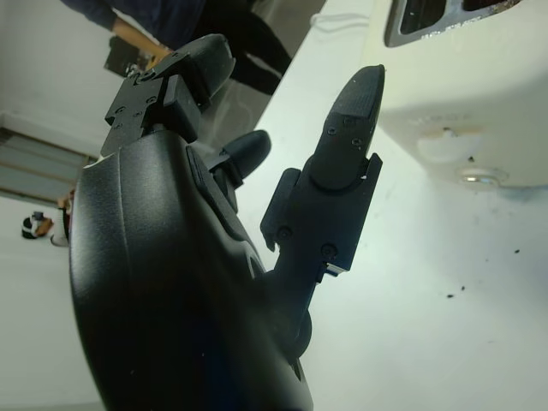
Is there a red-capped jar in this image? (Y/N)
N
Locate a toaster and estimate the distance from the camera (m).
(462, 95), 0.15 m
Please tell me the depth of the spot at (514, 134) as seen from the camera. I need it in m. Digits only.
0.16
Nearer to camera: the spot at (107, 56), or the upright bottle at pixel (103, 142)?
Upright bottle not found
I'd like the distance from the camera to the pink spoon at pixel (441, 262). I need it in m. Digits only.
Not in frame
